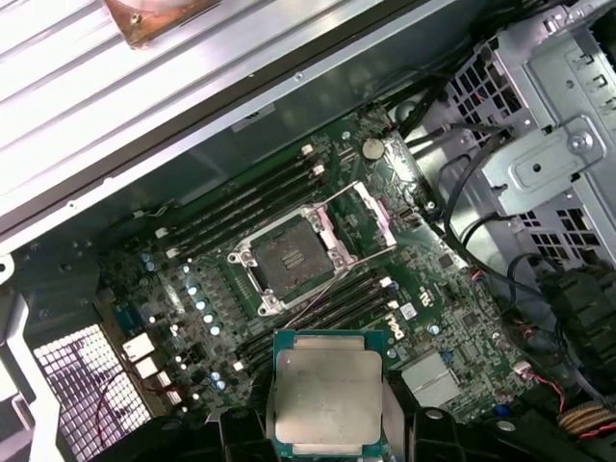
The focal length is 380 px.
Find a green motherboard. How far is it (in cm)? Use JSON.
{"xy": [320, 240], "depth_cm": 34.9}
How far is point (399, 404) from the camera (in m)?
0.12
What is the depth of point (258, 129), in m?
0.26
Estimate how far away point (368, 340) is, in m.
0.16
